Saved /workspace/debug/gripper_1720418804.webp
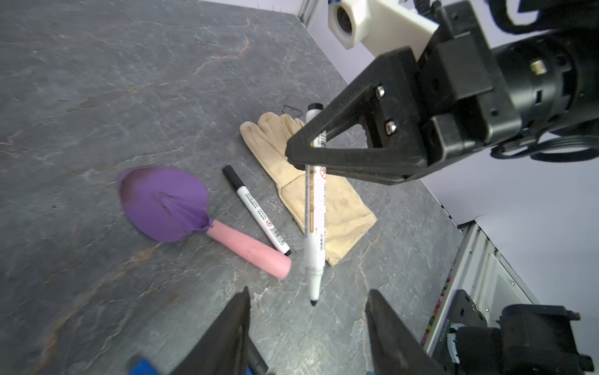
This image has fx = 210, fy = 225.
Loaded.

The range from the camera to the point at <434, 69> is 0.101 m.
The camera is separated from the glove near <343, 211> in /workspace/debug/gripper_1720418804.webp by 0.345 m.
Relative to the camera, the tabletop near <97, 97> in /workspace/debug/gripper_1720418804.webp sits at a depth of 0.258 m.
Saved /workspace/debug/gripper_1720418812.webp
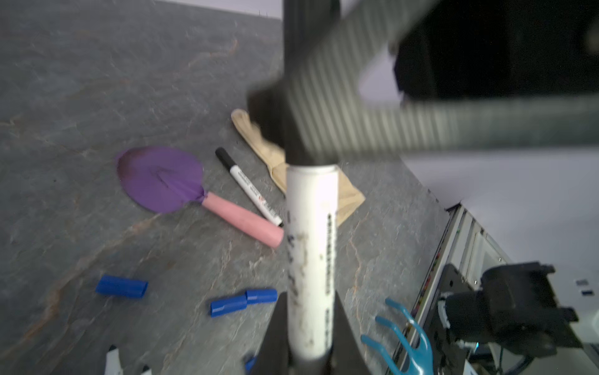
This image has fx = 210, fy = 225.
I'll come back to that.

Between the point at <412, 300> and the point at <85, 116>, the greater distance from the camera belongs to the point at <412, 300>.
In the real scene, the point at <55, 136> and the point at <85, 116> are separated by 0.036 m, point to point.
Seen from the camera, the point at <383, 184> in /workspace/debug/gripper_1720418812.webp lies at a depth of 0.449 m.
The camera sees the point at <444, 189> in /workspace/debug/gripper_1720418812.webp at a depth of 0.570 m.
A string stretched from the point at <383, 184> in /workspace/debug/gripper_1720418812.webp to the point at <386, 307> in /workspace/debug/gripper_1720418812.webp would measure 0.226 m.
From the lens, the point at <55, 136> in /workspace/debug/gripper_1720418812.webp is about 0.227 m away.
